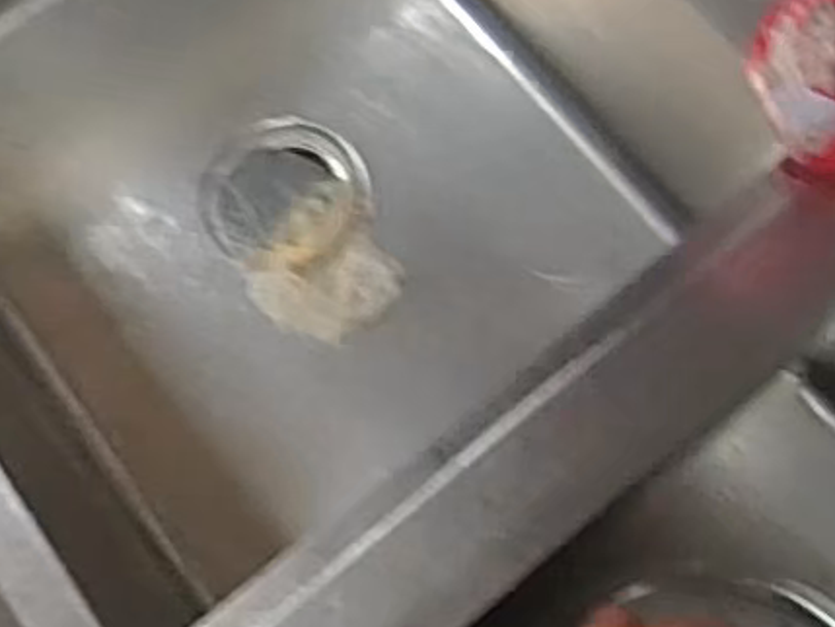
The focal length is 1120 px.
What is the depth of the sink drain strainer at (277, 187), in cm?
80.2
